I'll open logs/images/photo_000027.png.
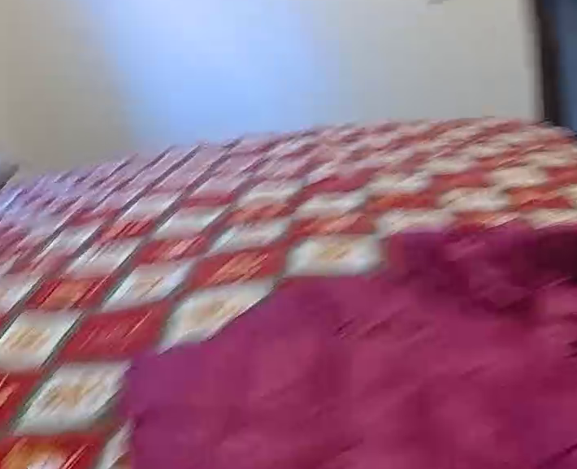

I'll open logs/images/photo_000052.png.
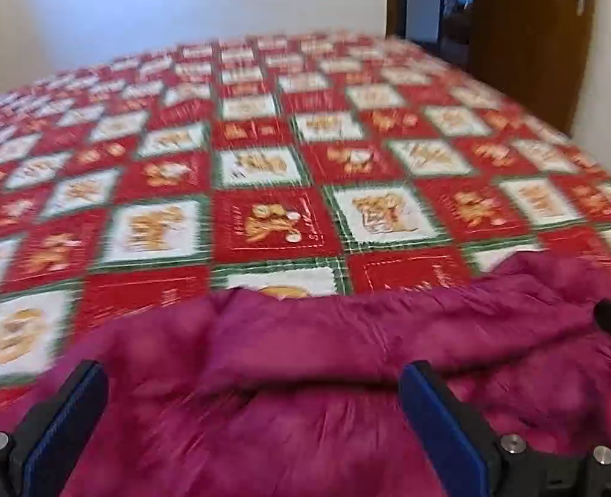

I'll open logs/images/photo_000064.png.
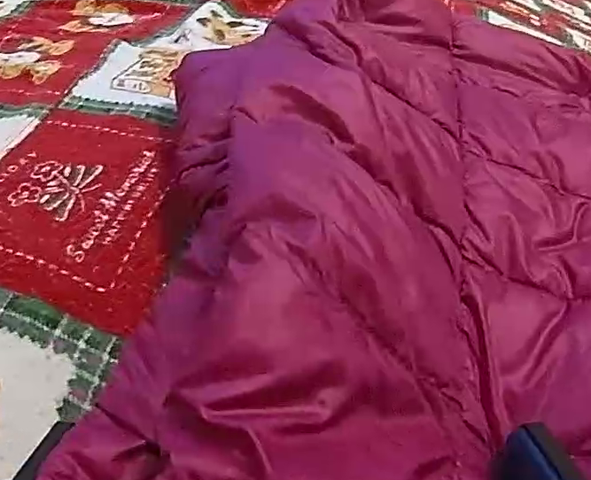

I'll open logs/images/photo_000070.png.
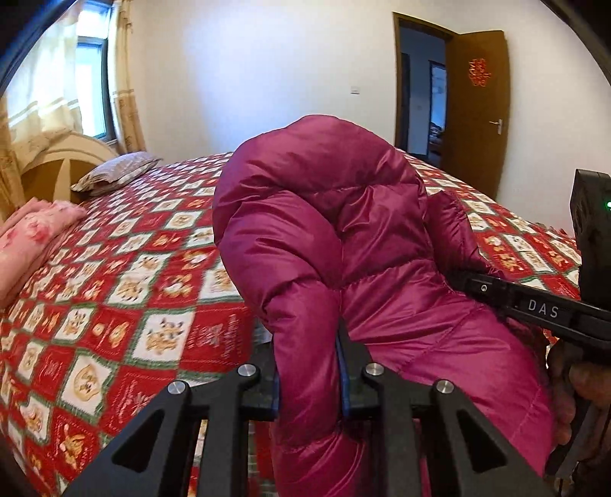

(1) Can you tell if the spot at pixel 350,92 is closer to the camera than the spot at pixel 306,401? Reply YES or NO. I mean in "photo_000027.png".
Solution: NO
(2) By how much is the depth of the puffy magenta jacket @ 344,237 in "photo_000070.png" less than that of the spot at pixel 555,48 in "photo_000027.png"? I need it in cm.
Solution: 337.0
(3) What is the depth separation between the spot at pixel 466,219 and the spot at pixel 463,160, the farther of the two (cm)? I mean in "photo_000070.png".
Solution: 190.7
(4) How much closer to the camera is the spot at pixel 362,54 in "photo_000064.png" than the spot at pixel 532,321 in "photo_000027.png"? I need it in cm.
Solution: 15.6
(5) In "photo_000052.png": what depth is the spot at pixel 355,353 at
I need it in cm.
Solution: 18.0
